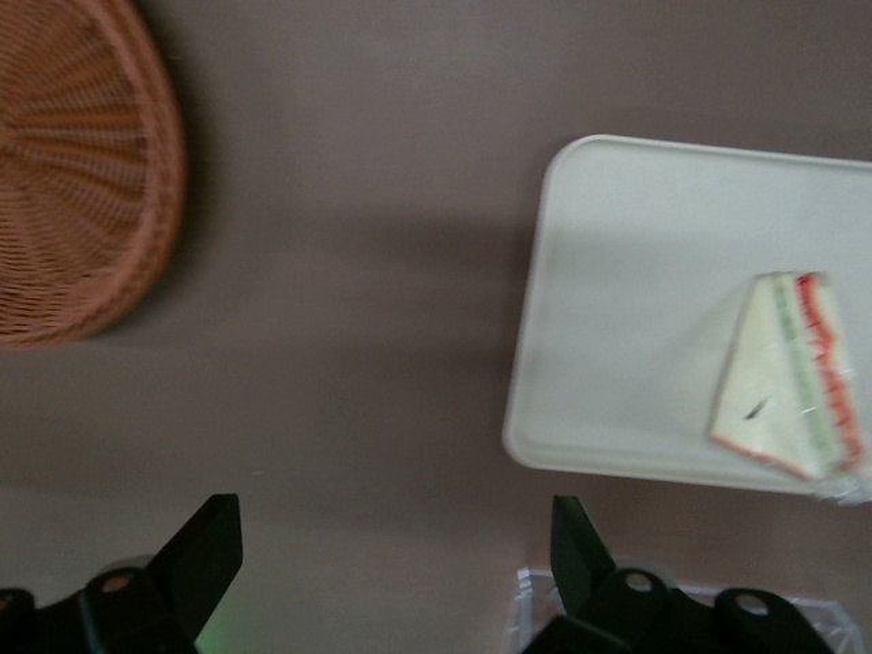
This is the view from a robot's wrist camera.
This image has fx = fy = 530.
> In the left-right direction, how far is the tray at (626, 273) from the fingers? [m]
Probably 0.152 meters right.
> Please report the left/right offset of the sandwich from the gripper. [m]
0.252 meters right or so.
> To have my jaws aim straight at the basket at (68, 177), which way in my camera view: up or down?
The answer is up.
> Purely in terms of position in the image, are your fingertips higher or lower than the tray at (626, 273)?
In the image, the fingertips appear lower than the tray at (626, 273).
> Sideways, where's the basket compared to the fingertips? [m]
Probably 0.249 meters left.
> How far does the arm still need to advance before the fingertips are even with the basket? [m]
0.234 meters in the pointing direction.
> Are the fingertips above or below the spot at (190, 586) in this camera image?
The fingertips appear above the spot at (190, 586) in the camera image.
